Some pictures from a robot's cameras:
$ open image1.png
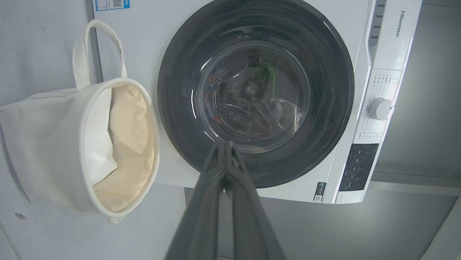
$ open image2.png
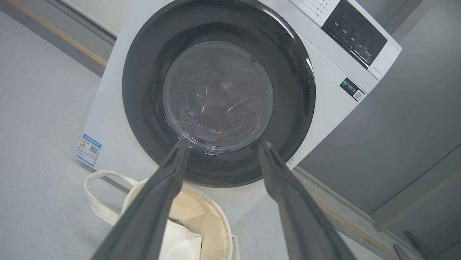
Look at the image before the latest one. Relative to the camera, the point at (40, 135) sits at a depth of 10.4 in.
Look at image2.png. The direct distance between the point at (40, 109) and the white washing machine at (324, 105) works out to 43.1 in.
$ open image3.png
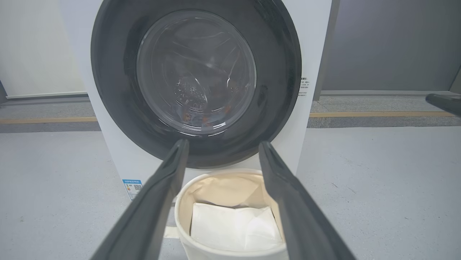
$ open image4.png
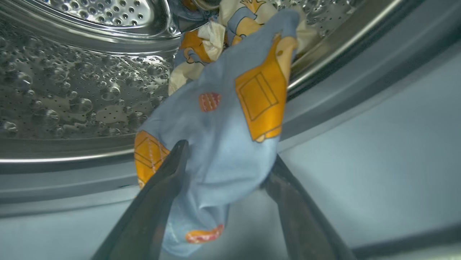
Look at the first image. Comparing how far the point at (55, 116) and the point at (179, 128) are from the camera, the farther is the point at (179, 128).
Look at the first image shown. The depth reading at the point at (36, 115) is 10.3 in.
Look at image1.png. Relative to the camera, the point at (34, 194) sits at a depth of 12.4 in.
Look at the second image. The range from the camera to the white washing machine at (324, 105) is 17.6 in.
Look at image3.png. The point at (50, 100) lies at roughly 54.2 in from the camera.
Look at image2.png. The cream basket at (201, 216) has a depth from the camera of 23.2 in.
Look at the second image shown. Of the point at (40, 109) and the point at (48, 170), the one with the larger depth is the point at (40, 109).
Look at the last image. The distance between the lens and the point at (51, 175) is 4.4 in.
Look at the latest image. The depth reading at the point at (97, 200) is 4.6 in.
